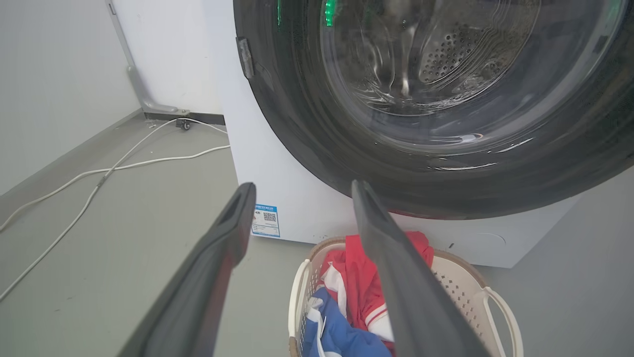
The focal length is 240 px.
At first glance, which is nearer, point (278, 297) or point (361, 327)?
point (361, 327)

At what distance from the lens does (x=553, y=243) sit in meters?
0.619

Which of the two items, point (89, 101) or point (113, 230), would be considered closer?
point (113, 230)

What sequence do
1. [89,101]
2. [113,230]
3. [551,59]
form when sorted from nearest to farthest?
1. [551,59]
2. [113,230]
3. [89,101]

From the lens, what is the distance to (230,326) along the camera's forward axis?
1.542ft

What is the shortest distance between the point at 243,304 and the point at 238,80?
438mm

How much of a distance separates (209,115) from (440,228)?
3.373ft

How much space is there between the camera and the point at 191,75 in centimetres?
99.4

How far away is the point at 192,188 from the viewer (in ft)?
2.578

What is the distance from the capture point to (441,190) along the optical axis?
0.369 meters

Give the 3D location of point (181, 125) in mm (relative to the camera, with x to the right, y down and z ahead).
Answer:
(-595, -209, 1080)

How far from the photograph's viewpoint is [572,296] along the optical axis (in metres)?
0.507

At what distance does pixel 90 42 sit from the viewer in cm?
81.5

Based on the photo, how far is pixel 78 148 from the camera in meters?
0.830

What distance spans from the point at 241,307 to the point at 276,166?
30.5 centimetres

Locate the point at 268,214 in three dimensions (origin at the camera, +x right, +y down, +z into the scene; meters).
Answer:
(-0.100, 0.093, 0.536)

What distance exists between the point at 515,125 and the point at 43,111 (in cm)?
117.7
